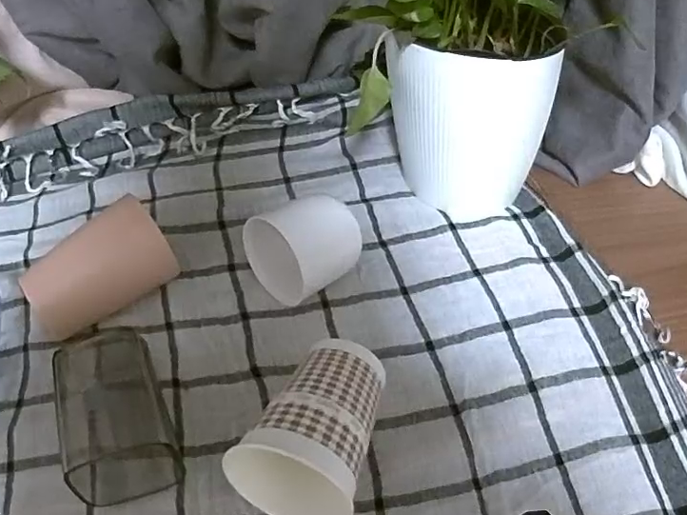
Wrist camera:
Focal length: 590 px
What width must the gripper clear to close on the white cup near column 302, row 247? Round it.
about 9 centimetres
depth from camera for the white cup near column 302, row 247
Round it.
about 38 centimetres
